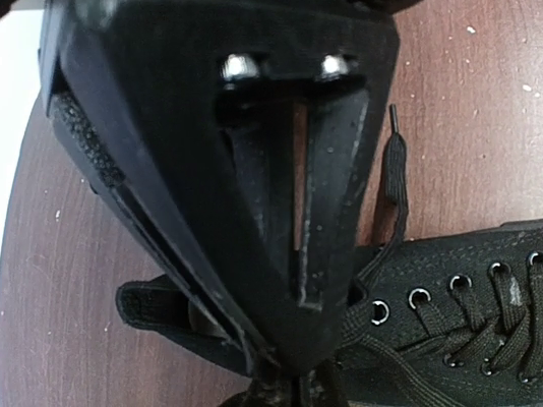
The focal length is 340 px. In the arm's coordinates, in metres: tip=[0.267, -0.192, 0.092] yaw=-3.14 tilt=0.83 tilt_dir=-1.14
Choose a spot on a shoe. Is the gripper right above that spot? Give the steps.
Shoe: at (482, 317)
Spot straight below the gripper: (361, 319)
Error right in the picture ~ 0.057 m
Error up in the picture ~ 0.005 m
Picture right, in the arm's axes = (cos(yaw), sin(yaw)) = (cos(-3.14), sin(-3.14)) = (-1.000, -0.002)
Picture up, in the arm's axes = (-sin(yaw), cos(yaw)) = (0.002, -1.000)
Move = error right * picture right + error up * picture up = 0.057 * (-1.000, -0.002) + 0.005 * (0.002, -1.000) = (-0.057, -0.005) m
New position = tip + move = (0.267, -0.192) + (-0.057, -0.005) = (0.210, -0.197) m
Distance to move = sqrt((-0.057)**2 + (-0.005)**2) = 0.057 m
Lined up (within 0.02 m)? 0.057 >= 0.02, so no
